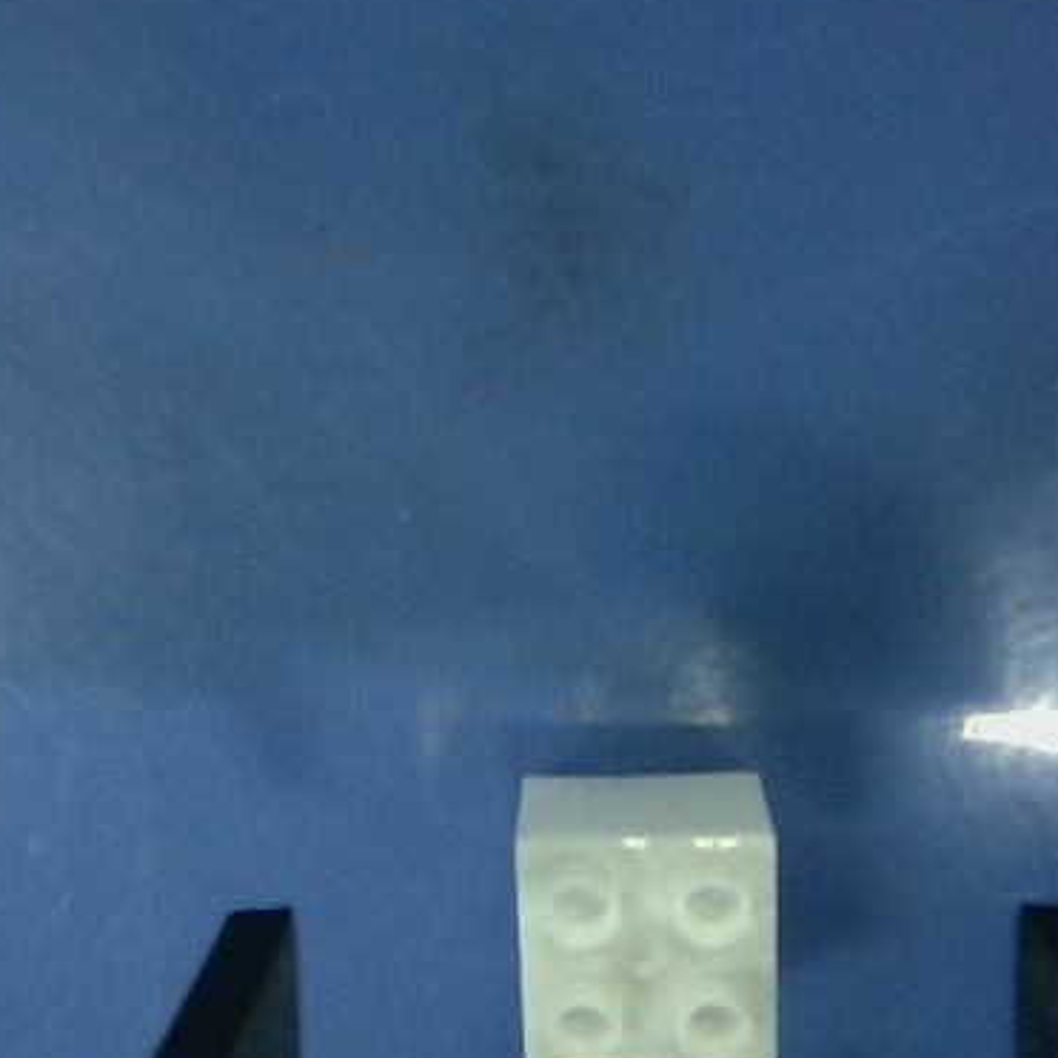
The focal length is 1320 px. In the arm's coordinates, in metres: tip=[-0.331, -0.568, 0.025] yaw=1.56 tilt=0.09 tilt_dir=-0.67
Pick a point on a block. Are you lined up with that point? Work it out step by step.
Block: pixel (645, 874)
Going straight down, the gripper lands at: (661, 886)
Gap right in the picture ≈ -0.002 m
Gap up in the picture ≈ 0.002 m
Picture right, in the arm's axes = (cos(yaw), sin(yaw)) = (cos(1.56), sin(1.56)) = (0.011, 1.000)
Picture up, in the arm's axes = (-sin(yaw), cos(yaw)) = (-1.000, 0.011)
Move = gap right · picture right + gap up · picture up = -0.002 · (0.011, 1.000) + 0.002 · (-1.000, 0.011) = (-0.002, -0.002) m
Goal = tip + move = (-0.331, -0.568) + (-0.002, -0.002) = (-0.333, -0.570) m
Length of the move = √((-0.002)² + (-0.002)²) = 0.003 m
Lined up (within 0.02 m)? 0.003 < 0.02, so yes
